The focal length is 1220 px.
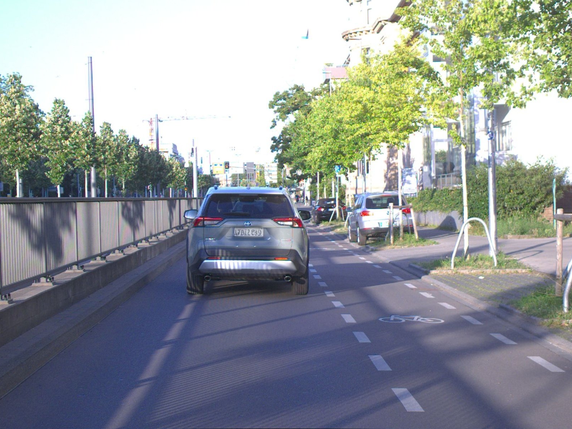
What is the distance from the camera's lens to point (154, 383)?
32.3 feet

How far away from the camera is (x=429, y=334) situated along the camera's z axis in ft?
44.5

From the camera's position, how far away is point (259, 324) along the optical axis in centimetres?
1444

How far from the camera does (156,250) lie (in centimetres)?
2469

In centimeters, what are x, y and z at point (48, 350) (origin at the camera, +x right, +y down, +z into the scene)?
(-210, 119, 1077)

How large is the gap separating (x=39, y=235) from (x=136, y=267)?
798 cm

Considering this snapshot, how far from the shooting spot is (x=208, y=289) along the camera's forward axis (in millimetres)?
17935

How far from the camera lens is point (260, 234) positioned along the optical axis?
17.4 meters

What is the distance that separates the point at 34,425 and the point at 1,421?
30 cm

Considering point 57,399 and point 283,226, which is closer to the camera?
point 57,399

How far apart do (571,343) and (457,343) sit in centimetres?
116

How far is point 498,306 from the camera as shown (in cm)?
1668

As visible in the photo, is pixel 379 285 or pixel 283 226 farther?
pixel 379 285

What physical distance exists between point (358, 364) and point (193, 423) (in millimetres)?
3146

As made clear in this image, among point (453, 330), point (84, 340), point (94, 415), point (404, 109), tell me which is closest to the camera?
point (94, 415)

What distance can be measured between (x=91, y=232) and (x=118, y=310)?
207 cm

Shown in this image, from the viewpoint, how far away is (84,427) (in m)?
7.94

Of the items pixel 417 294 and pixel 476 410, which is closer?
pixel 476 410

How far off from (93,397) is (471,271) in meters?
15.0

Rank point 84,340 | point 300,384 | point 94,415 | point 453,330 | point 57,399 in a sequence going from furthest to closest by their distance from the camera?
point 453,330 → point 84,340 → point 300,384 → point 57,399 → point 94,415

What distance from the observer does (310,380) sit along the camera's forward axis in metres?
10.2

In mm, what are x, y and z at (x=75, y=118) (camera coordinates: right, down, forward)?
(-10322, -4699, 59895)

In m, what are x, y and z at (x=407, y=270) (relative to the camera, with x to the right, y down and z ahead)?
(2.50, 1.15, 25.33)
